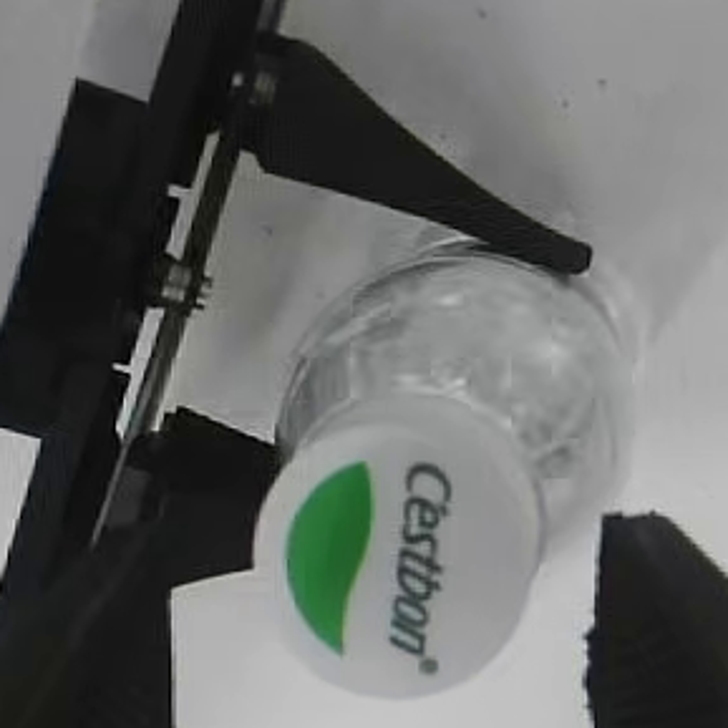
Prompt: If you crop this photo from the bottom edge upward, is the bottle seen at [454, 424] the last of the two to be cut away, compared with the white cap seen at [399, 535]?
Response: Yes

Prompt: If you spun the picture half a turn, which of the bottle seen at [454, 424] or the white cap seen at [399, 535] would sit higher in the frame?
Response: The white cap

